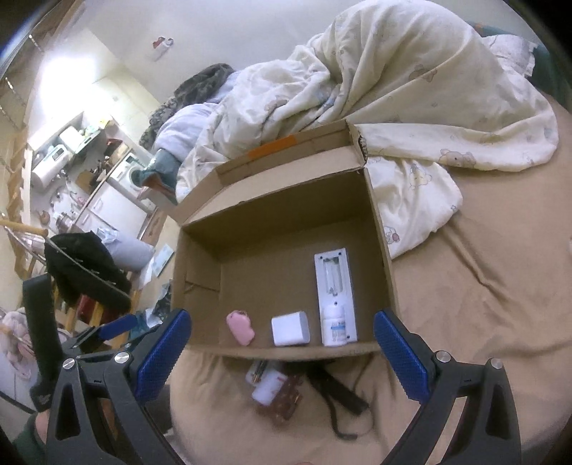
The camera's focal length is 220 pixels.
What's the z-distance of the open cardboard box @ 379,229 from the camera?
19.3 cm
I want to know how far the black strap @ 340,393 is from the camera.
21.4 cm
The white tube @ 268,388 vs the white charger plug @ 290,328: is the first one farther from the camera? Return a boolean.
false
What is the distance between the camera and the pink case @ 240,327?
31.2 cm
